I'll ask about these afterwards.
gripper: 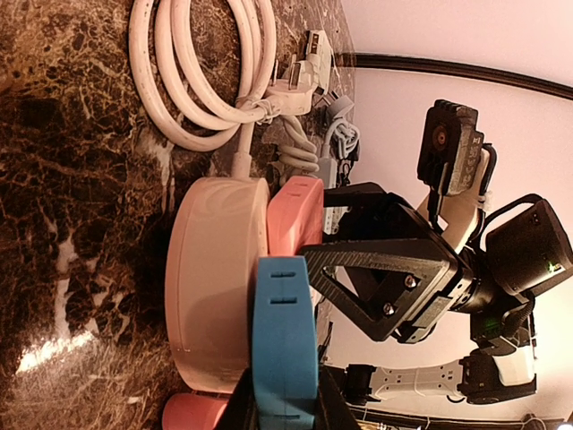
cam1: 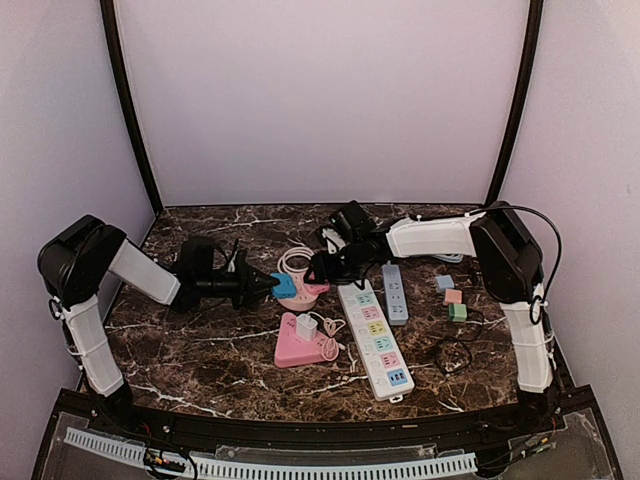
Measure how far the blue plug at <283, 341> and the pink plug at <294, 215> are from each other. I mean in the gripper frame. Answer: about 0.08 meters
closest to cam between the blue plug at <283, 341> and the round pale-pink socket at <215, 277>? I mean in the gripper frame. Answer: the blue plug
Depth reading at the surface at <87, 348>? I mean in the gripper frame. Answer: about 0.09 meters
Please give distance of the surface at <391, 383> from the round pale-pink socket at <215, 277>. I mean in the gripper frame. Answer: about 0.56 meters
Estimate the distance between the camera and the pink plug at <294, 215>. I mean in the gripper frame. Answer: about 0.15 meters
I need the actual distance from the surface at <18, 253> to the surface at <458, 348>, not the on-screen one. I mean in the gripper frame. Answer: about 0.93 meters
